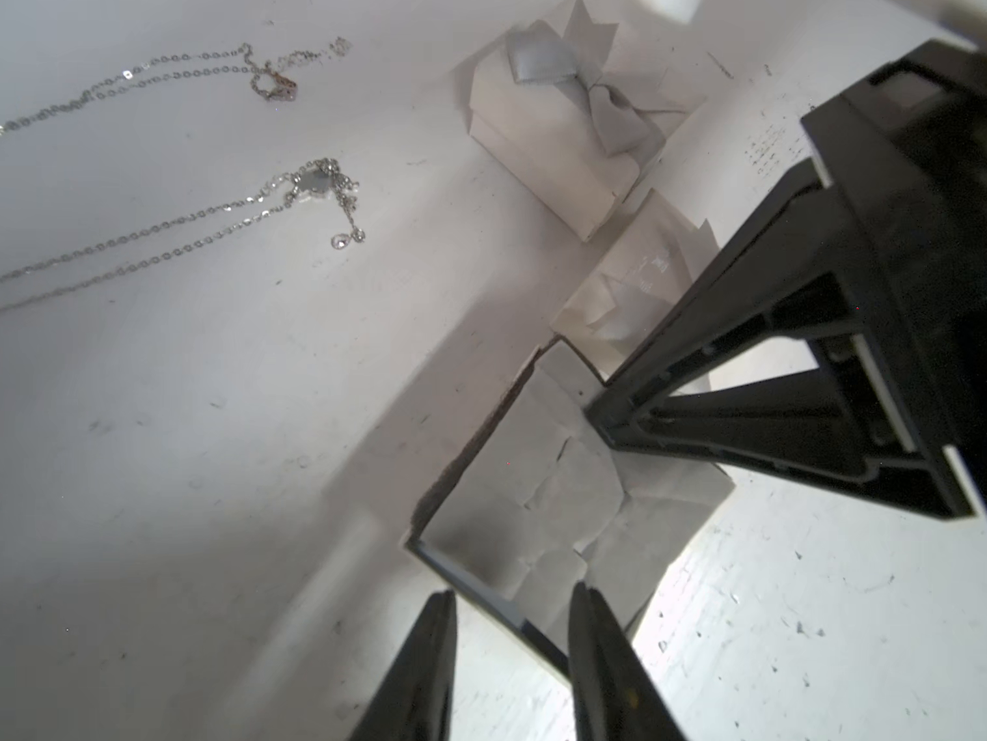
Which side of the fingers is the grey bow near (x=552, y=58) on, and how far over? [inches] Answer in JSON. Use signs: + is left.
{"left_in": -0.6}

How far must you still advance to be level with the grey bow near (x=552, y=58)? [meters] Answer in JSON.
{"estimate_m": 0.135}

